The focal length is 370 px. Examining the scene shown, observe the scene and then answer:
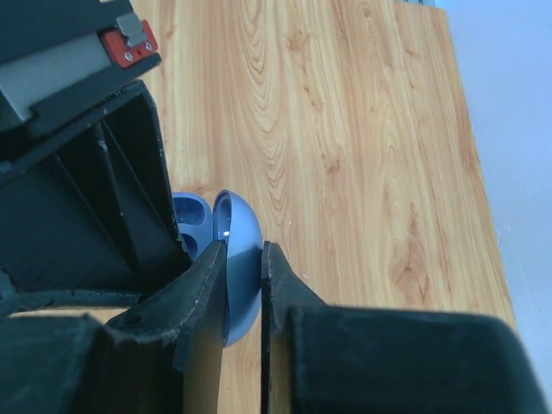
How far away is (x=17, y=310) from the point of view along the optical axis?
0.074 metres

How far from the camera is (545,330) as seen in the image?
0.476 meters

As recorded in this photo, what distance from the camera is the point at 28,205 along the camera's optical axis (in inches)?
3.03

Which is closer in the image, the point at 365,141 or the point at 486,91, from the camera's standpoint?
the point at 365,141

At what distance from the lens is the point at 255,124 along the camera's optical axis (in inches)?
18.31

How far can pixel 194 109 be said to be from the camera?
1.459 feet

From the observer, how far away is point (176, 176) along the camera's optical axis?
41.6cm

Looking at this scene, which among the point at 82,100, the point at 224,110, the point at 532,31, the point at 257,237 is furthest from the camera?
the point at 532,31

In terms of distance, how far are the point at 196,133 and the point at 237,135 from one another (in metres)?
0.051

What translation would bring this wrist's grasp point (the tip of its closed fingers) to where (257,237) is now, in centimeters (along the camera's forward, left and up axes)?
(-0.4, -0.7, 0.5)

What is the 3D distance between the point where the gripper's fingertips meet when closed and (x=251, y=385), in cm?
29.2

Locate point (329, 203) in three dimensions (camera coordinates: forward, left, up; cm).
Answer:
(47.0, -6.6, 0.5)

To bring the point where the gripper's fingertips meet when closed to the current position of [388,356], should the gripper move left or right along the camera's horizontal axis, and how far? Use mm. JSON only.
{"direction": "right", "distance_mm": 24}

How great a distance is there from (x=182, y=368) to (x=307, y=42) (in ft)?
1.744

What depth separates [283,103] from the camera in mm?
485

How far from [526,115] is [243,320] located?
1.715 ft

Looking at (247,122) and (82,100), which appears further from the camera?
(247,122)

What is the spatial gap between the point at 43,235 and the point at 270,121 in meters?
0.411

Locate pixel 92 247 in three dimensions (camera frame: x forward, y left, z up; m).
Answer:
(0.094, 0.048, -0.011)

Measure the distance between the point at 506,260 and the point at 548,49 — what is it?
273mm

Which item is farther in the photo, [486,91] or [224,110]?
[486,91]

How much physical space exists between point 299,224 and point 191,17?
0.304 meters

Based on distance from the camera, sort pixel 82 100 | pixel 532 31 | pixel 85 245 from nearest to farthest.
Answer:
pixel 82 100
pixel 85 245
pixel 532 31

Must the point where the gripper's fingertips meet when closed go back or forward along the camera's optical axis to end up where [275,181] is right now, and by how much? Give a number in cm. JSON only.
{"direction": "forward", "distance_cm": 30.5}

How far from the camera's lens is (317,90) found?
508mm

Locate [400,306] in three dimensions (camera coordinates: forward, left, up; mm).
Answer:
(464, -153, -122)

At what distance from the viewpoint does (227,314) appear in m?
0.131
